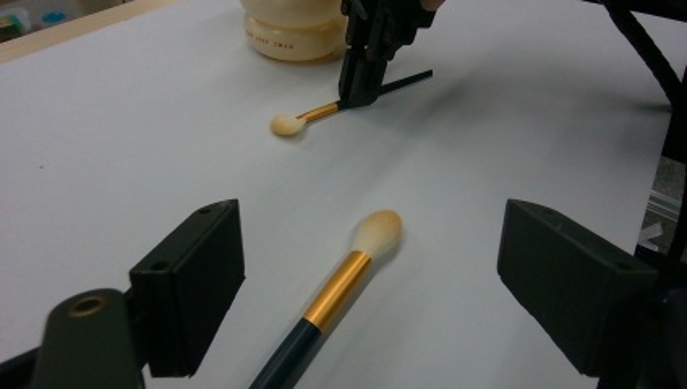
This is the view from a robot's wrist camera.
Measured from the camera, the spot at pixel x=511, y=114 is 302mm away.
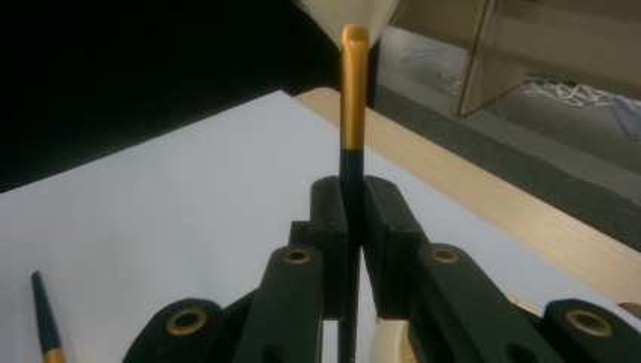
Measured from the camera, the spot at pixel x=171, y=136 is 489mm away.
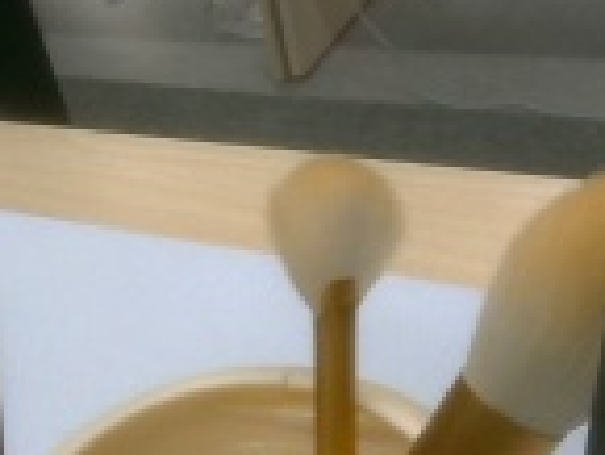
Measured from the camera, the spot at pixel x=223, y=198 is 437mm away.
